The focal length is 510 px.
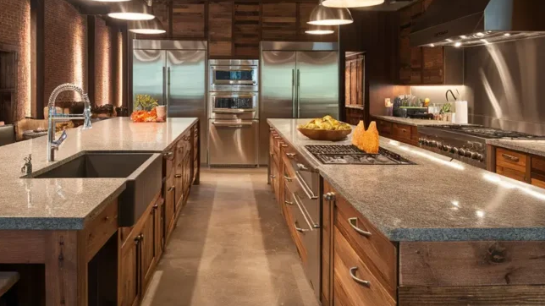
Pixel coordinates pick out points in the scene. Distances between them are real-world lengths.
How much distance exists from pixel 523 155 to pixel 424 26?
2187 mm

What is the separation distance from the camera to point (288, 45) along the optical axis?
9068mm

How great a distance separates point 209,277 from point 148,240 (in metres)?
0.69

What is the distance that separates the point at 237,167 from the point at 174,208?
457 centimetres

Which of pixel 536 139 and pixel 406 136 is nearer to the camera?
pixel 536 139

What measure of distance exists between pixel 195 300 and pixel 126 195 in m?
1.30

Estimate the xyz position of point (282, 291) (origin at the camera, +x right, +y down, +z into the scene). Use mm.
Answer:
(61, 939, 3542)

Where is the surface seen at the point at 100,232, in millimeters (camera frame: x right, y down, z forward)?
(-674, 309, 1971)

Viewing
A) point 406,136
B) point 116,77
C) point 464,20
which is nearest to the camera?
point 464,20

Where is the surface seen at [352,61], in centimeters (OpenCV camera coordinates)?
(143, -166, 926)

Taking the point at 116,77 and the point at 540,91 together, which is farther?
the point at 116,77

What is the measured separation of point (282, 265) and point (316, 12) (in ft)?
6.82

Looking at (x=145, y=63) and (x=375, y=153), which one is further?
(x=145, y=63)

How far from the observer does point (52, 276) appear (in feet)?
5.50

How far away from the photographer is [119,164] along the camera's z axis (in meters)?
3.42

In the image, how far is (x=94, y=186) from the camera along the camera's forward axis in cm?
219

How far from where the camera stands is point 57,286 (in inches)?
65.9

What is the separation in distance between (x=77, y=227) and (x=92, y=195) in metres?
0.35

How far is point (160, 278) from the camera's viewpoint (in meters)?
3.69

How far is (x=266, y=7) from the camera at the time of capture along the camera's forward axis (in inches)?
357

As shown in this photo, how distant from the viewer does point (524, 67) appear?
554 cm

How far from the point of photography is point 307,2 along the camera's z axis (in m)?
9.08

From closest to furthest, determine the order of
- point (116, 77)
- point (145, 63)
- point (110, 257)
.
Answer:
point (110, 257) < point (145, 63) < point (116, 77)
